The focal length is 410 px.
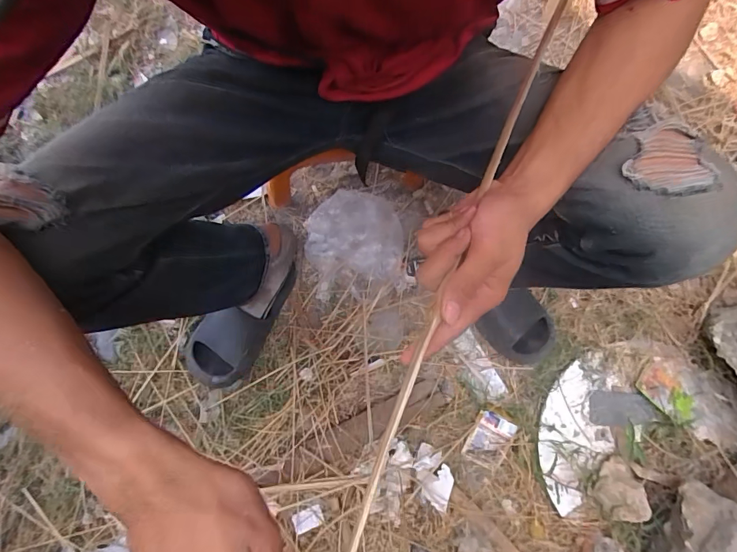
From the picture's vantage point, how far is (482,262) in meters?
0.31

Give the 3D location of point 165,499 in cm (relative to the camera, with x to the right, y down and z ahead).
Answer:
(-12.2, 13.4, 24.9)

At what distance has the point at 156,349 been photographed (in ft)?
2.50

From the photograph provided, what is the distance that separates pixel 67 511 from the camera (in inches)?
27.66

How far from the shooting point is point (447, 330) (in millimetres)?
316

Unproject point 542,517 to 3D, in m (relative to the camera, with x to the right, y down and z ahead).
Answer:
(0.296, 0.409, 0.703)

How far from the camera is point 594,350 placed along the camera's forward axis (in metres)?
0.77

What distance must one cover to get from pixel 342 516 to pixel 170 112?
0.67 metres

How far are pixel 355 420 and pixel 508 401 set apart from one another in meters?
0.29

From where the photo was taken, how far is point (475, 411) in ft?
2.49

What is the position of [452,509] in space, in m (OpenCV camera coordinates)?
(0.147, 0.408, 0.725)

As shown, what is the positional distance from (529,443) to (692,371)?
0.33 metres

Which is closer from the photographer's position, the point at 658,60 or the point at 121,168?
the point at 658,60

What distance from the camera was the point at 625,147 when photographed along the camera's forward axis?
1.169ft

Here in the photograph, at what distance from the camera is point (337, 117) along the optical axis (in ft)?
1.75

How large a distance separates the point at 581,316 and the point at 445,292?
0.60 m

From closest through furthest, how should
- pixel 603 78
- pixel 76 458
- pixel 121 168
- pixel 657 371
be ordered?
pixel 76 458, pixel 603 78, pixel 121 168, pixel 657 371

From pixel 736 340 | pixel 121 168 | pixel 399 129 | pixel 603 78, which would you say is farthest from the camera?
pixel 736 340

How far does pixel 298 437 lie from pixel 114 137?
0.54 metres

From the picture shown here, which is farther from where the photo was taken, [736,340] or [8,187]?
[736,340]

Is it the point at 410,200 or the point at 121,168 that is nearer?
the point at 121,168

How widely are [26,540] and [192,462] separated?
71.9 cm

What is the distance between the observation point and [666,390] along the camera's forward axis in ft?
2.46
